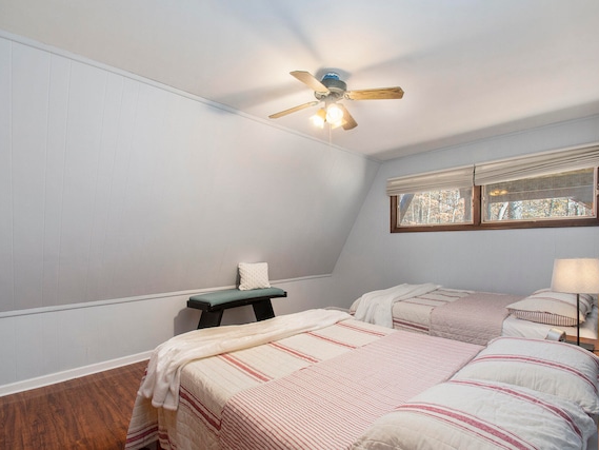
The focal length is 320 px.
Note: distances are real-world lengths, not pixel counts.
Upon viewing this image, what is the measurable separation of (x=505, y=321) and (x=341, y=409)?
6.05ft

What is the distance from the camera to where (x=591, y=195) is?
121 inches

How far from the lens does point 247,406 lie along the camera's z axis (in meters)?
1.21

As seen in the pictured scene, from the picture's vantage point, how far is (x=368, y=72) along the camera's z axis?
2.17 m

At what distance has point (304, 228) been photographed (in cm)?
430

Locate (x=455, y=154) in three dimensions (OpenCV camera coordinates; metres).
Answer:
(1.93, -0.87, 3.86)

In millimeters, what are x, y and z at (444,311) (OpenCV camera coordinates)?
(1251, 743, 2689)

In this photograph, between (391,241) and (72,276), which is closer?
(72,276)

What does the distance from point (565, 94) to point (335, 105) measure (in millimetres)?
1976

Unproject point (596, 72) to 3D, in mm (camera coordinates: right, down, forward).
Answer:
(2101, -1079, 2185)

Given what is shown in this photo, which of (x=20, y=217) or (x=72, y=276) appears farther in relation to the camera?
(x=72, y=276)

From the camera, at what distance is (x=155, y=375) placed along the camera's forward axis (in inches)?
65.7

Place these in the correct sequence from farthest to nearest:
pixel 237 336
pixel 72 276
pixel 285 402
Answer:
1. pixel 72 276
2. pixel 237 336
3. pixel 285 402

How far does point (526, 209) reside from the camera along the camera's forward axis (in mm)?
3402

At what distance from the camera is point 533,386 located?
1.04m

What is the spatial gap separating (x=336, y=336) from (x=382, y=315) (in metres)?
1.10

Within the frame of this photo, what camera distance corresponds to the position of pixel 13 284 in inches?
101

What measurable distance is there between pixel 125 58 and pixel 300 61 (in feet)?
3.61

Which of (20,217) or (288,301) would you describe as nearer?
(20,217)

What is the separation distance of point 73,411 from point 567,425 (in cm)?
293

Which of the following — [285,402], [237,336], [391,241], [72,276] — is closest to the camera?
[285,402]

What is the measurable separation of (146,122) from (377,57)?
1725 mm

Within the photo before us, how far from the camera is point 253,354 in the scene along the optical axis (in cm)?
176
